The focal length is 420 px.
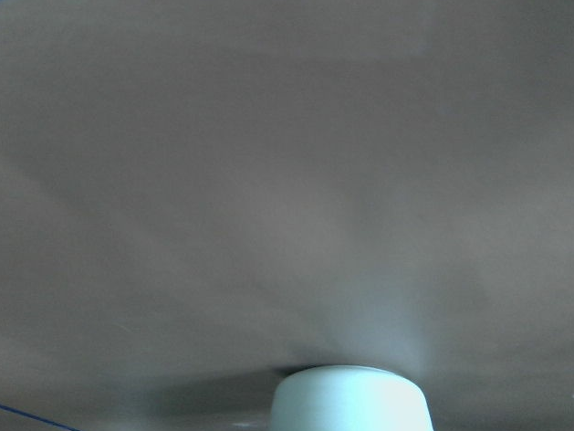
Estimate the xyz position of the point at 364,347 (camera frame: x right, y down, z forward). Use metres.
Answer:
(0.024, 0.042, 0.134)

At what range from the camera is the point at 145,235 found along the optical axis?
0.301 feet

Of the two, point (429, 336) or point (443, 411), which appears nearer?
point (429, 336)

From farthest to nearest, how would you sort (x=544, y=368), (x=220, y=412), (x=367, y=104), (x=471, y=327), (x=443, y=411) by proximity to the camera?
(x=220, y=412), (x=443, y=411), (x=544, y=368), (x=471, y=327), (x=367, y=104)

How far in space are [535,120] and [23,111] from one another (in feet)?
0.25

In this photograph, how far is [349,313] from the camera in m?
0.12

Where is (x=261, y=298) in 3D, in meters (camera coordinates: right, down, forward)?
(-0.007, 0.022, 0.112)

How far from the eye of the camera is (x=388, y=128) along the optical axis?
0.06m

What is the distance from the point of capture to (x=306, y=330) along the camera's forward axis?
126 mm

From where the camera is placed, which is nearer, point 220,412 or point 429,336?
point 429,336

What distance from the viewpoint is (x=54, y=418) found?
0.900ft

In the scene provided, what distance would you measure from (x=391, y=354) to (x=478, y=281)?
5.1 centimetres

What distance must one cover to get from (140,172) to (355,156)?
38mm

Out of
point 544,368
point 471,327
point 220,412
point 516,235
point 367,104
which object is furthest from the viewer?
point 220,412

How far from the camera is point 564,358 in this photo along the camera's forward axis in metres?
0.13

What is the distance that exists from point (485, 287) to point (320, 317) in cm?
4.3

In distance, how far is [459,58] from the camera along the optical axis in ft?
0.18

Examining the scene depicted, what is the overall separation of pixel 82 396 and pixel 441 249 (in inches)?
8.21

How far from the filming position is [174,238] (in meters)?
0.09

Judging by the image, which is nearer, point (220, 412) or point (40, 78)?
point (40, 78)

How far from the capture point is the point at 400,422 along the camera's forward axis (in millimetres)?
130

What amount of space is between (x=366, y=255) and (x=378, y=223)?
0.038 feet

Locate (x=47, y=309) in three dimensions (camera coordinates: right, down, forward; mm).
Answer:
(-73, 28, 128)
